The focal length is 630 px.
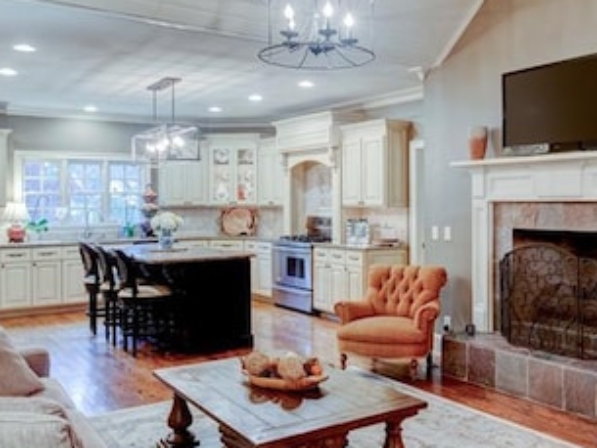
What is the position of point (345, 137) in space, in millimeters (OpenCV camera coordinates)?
(636, -1128, 8220)

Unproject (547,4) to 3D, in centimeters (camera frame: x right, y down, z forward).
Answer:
(190, -168, 455)

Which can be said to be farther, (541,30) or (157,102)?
(157,102)

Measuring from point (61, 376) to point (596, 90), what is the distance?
15.7ft

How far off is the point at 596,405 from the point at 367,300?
7.47 feet

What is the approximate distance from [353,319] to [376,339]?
0.41 metres

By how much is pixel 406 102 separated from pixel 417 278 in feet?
10.4

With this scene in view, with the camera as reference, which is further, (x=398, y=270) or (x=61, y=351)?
(x=61, y=351)

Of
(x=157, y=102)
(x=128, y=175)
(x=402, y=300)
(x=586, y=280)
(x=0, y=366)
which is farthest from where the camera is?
(x=128, y=175)

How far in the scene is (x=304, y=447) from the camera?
2867 mm

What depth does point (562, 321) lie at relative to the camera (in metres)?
4.53

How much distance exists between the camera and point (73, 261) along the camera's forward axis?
9.18 metres

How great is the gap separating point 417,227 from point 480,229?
2.52m

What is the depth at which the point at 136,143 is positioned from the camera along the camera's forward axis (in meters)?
8.31

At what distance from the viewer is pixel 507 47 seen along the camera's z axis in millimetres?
4905

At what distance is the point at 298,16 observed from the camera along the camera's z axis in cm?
512

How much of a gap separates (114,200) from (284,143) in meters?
2.92

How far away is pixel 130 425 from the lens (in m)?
4.30

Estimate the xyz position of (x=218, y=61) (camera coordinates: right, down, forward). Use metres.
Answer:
(-0.75, -1.57, 6.21)

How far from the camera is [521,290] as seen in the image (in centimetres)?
482

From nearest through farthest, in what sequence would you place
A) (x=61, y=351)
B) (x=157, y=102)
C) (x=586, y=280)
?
(x=586, y=280)
(x=61, y=351)
(x=157, y=102)

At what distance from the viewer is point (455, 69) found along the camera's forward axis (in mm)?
5451
